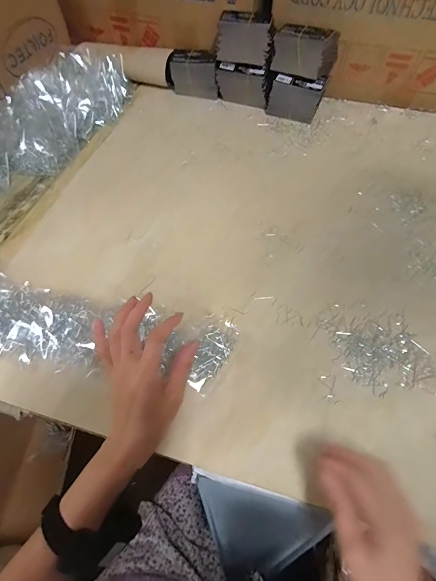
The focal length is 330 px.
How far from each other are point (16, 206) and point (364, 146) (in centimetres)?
64.0

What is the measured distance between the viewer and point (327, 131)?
2.181 feet

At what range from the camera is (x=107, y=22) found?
739 millimetres

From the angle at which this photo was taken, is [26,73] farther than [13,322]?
Yes

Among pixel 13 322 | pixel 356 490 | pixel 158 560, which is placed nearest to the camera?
pixel 356 490

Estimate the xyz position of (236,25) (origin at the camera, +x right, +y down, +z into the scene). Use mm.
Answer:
(35, -498, 613)

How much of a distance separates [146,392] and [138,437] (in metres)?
0.043

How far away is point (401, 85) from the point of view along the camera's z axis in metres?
0.684

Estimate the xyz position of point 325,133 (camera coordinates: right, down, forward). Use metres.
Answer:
(0.217, -0.317, 0.661)

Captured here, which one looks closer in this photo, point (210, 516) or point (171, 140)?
point (210, 516)

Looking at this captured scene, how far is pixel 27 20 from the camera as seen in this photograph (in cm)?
63.0

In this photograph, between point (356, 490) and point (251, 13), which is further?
point (251, 13)

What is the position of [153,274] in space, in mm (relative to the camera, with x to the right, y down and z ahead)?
(-93, -23, 472)

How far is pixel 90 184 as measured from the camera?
1.855 ft

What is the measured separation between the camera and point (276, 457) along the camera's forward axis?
349mm

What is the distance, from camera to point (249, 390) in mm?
388

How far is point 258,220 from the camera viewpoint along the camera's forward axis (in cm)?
53.7

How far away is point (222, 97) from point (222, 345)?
1.894ft

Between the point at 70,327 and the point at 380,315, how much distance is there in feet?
1.318

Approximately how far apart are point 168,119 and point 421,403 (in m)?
0.671

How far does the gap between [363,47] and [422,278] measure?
0.492 meters

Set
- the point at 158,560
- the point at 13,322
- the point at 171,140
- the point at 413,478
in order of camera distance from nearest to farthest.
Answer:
1. the point at 413,478
2. the point at 13,322
3. the point at 158,560
4. the point at 171,140

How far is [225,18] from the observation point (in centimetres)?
61.8
